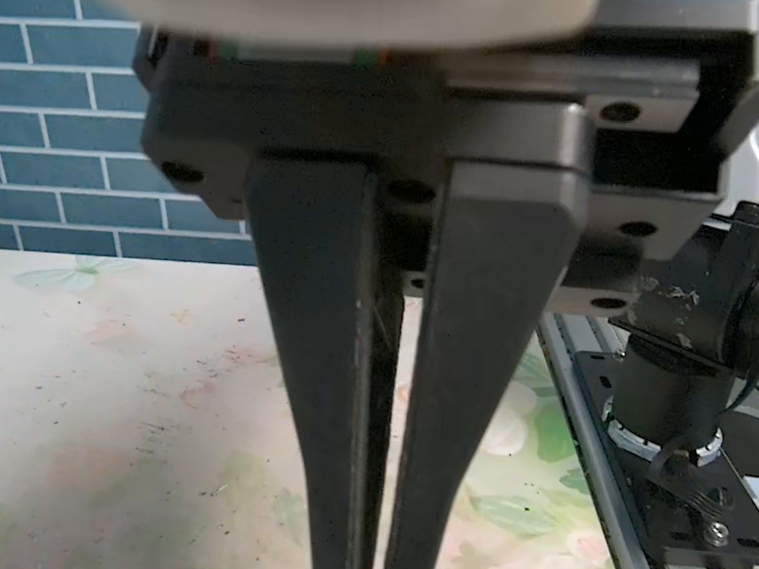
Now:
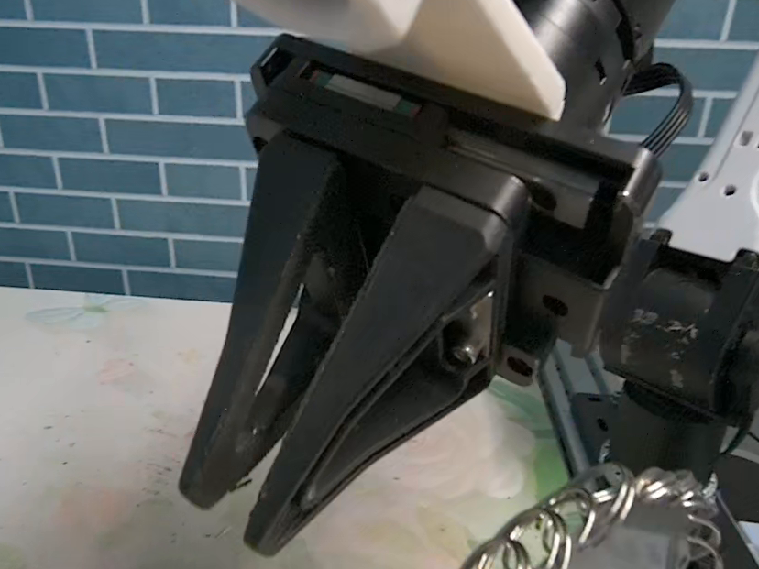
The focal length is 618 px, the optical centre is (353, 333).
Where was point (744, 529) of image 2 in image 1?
[750, 484]
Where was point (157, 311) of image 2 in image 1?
[149, 273]
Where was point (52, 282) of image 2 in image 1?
[42, 244]
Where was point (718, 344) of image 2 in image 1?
[724, 299]
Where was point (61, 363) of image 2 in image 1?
[52, 324]
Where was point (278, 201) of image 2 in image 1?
moved
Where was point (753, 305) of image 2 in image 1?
moved
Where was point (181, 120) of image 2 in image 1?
hidden
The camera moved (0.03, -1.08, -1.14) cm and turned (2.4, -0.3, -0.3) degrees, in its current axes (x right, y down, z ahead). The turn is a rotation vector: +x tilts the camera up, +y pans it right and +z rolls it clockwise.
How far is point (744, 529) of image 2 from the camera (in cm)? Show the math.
Same point in image 1: (750, 484)
Lens distortion: small, but non-square pixels can throw off triangulation
Depth by eye ≈ 38.5 cm
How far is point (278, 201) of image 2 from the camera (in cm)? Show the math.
Same point in image 1: it moved, so can't triangulate
Depth by eye ≈ 12.7 cm
